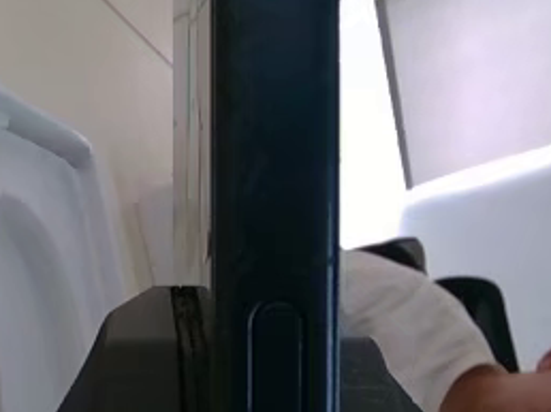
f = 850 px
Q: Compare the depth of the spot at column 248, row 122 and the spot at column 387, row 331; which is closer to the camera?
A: The spot at column 248, row 122
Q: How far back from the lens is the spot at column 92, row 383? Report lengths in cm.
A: About 7.3 centimeters
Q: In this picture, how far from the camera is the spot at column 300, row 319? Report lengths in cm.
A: About 6.0 centimeters
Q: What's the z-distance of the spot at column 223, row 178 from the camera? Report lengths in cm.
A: About 6.0 centimeters
